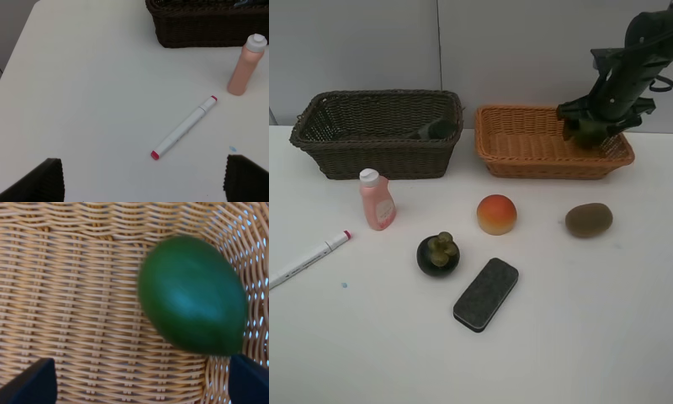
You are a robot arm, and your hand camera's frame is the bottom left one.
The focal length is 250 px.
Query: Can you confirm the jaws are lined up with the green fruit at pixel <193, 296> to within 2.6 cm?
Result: no
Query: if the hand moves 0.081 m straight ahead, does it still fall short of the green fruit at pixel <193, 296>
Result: no
